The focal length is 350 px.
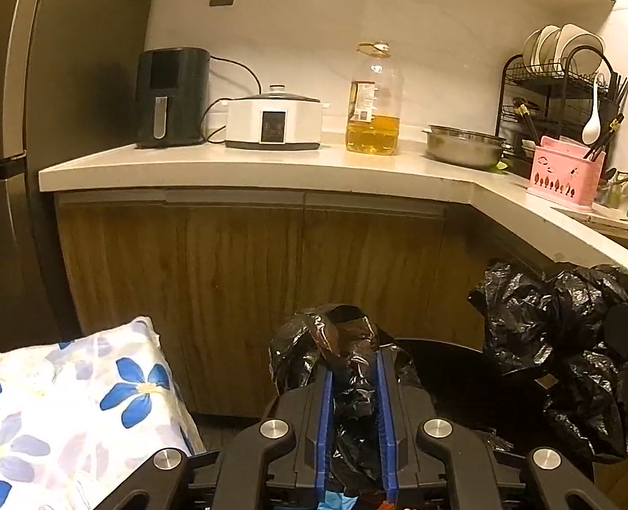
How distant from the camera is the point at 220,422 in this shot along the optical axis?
3.007 feet

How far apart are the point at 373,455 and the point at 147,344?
355 mm

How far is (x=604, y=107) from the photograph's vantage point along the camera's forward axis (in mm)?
712

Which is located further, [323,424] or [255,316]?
[255,316]

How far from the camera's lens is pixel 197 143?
38.72 inches

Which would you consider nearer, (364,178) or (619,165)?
(364,178)

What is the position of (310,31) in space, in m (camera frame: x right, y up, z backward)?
(-0.034, 0.752, -1.024)

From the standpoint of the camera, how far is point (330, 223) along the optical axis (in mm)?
707

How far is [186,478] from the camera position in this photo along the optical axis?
61 millimetres

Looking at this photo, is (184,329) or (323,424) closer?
(323,424)

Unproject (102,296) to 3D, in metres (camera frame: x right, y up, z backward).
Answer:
(-0.528, -0.092, -0.762)

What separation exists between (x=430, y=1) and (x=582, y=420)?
4.375 ft

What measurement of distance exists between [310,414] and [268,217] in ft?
2.086

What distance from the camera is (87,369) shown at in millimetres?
326

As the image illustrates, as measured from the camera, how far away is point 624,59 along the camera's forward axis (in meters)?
0.639

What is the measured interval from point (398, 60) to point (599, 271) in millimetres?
1171

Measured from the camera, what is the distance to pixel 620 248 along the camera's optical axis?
1.102 ft

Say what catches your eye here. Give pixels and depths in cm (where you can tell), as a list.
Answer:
- round black bin (451, 366): 27.9 cm
- black trash bag (354, 360): 11.2 cm
- counter (303, 165): 65.2 cm
- flowered cloth (45, 417)
